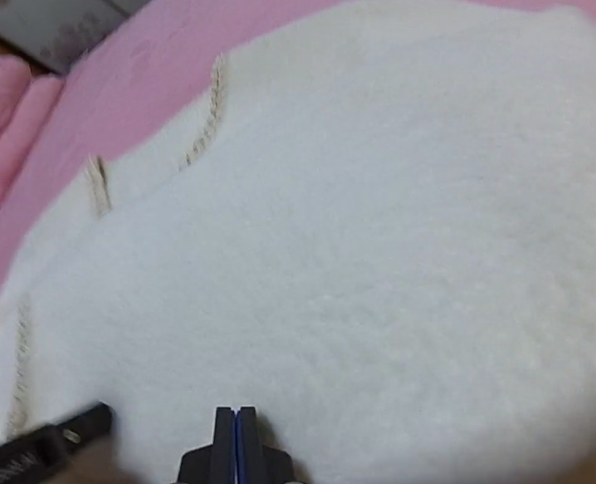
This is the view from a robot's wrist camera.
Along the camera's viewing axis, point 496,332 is 9.2 cm out.
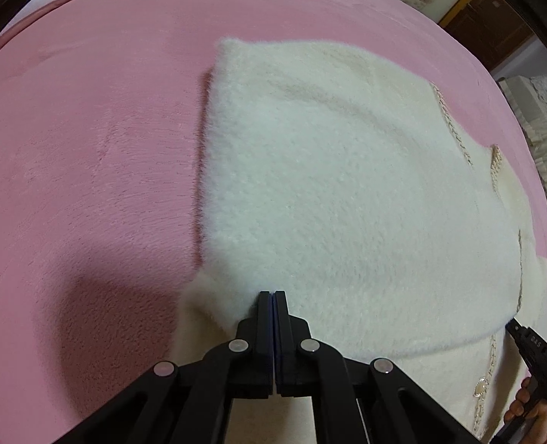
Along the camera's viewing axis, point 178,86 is 16.5 cm out.
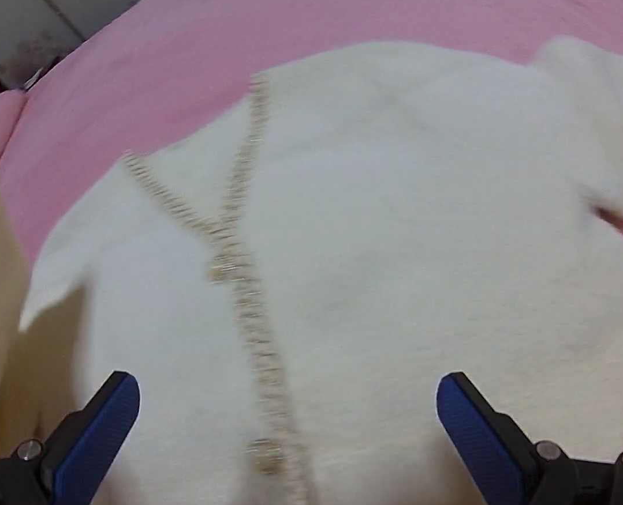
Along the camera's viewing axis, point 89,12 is 136.7 cm out.
